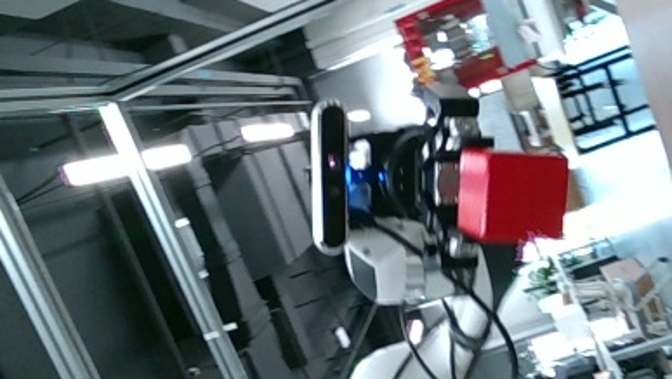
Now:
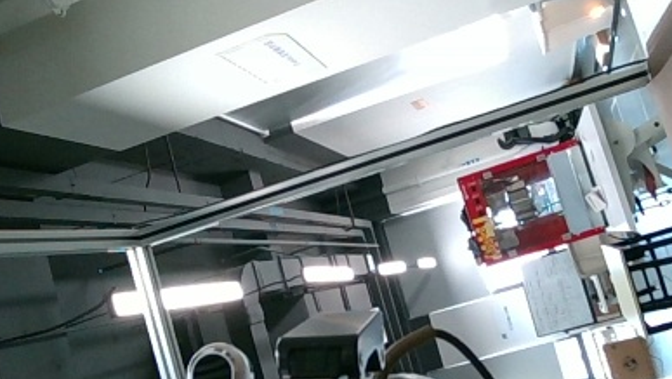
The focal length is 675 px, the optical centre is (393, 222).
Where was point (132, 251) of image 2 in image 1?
[105, 107]
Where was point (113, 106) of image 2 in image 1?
out of view
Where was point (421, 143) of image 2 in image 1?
out of view
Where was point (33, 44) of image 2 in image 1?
out of view
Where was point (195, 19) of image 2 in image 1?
out of view
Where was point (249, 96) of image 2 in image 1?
out of view
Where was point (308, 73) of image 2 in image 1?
out of view
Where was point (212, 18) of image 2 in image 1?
out of view
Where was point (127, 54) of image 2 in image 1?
out of view
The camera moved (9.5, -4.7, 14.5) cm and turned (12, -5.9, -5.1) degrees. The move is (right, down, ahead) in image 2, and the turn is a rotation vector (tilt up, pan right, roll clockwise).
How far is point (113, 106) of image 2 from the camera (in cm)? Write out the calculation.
Same point in image 1: out of view, so can't triangulate
Depth ≈ 337.2 cm
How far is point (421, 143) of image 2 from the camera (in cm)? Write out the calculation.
Same point in image 1: out of view, so can't triangulate
Depth ≈ 139.2 cm
